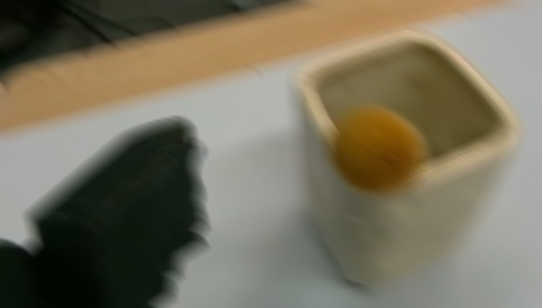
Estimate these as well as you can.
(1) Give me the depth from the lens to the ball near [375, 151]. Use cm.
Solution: 12.8 cm
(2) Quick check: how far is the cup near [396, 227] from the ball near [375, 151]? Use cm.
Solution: 6.8 cm
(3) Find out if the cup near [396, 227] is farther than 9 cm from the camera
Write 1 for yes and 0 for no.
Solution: 1
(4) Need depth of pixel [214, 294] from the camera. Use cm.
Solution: 25.9 cm
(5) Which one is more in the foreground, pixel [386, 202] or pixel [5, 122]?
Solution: pixel [386, 202]
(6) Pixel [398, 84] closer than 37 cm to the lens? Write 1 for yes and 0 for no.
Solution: 1
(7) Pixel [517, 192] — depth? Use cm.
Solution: 27.6 cm
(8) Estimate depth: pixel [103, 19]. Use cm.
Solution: 141.7 cm
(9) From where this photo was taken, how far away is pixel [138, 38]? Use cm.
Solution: 135.2 cm
